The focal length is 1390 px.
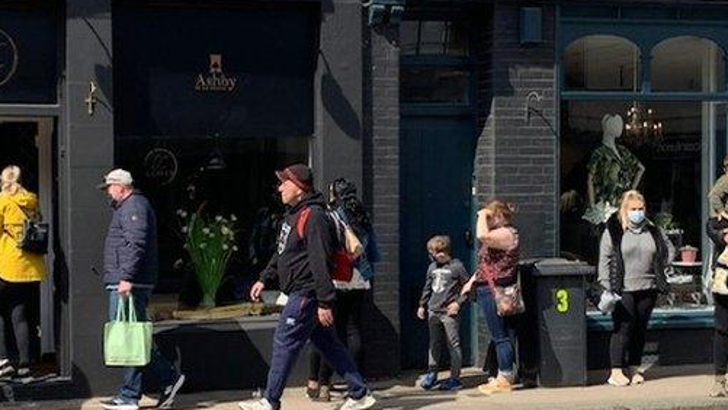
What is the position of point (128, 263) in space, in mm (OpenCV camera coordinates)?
(-1915, 479, 11315)

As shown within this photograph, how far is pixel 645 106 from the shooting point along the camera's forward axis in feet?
47.0

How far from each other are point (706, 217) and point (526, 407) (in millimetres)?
4170

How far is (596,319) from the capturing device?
13546 millimetres

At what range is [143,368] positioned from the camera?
11707 millimetres

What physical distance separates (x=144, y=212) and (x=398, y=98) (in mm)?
3118

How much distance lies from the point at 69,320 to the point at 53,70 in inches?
88.6

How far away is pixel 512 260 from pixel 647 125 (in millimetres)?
2816

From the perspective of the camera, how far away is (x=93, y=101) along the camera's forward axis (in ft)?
40.5

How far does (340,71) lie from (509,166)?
6.33 feet

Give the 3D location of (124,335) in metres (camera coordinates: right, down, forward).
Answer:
(-1.94, 1.05, 11.23)

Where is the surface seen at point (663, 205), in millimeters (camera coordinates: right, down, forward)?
(3108, 9, 14495)

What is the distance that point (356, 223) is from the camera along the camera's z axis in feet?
40.0

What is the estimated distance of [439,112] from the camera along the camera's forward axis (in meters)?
13.9

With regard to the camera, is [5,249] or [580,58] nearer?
[5,249]

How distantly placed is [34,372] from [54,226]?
1.41m

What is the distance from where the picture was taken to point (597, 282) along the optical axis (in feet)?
45.2

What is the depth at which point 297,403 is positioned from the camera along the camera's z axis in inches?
469

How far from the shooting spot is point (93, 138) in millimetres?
12373
